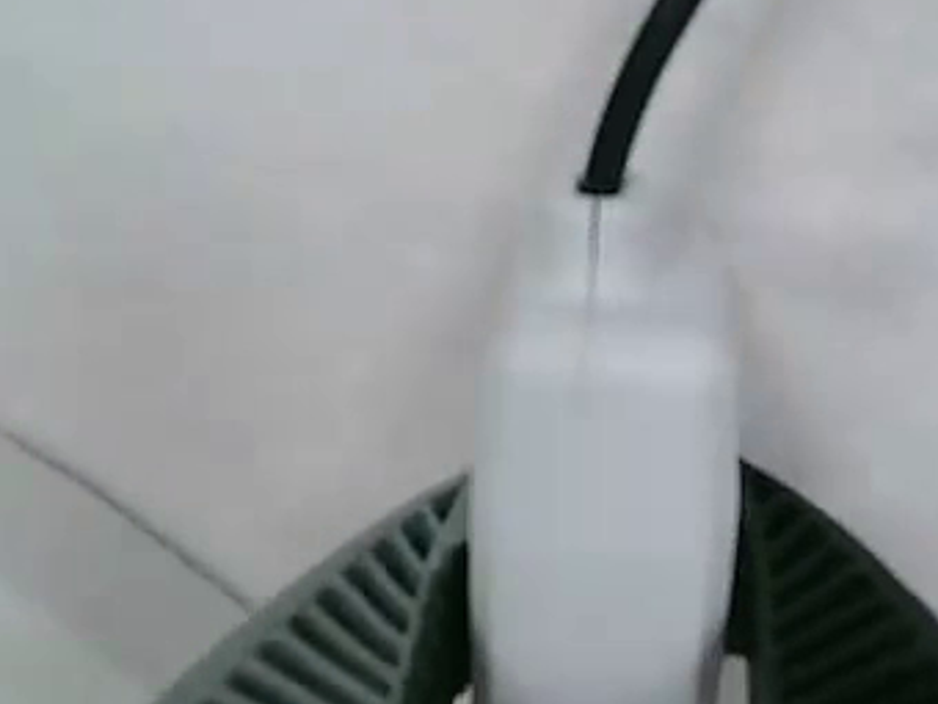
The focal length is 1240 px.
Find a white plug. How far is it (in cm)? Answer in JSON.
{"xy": [602, 478], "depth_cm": 10.2}
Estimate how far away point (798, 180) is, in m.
0.112
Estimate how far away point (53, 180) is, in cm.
12.1
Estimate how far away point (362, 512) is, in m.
0.132
